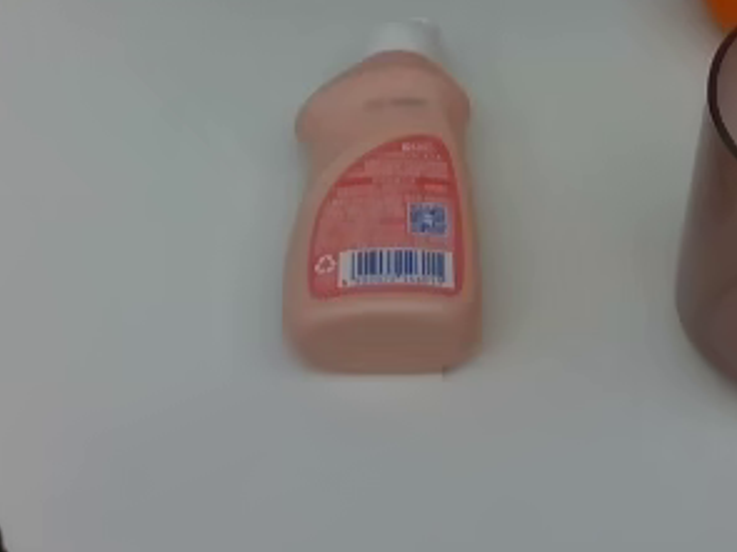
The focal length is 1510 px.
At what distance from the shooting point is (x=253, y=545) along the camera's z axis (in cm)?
39.4

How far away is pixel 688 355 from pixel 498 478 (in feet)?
0.216

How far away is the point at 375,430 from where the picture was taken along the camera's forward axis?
16.19 inches

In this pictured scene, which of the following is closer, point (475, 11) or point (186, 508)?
point (186, 508)

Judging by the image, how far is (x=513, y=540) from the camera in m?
0.393

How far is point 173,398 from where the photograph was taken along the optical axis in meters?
0.418

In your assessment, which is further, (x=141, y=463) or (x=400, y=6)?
(x=400, y=6)

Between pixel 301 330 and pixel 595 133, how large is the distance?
0.122 meters

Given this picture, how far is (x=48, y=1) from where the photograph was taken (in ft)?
1.644

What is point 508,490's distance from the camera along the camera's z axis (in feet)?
1.313

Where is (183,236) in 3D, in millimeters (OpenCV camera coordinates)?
(-54, -12, 448)

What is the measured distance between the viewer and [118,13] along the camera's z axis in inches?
19.60

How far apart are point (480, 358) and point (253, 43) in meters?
0.137

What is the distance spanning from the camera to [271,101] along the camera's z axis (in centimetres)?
47.6

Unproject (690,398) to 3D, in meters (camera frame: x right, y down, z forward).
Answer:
(0.088, 0.034, 0.414)

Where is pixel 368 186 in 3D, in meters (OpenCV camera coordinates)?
(0.000, -0.025, 0.422)

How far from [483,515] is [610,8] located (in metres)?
0.187

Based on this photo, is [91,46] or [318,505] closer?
[318,505]

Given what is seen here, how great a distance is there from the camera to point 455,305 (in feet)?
1.314

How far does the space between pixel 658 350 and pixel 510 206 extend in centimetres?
6.4

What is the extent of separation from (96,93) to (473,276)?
145 millimetres
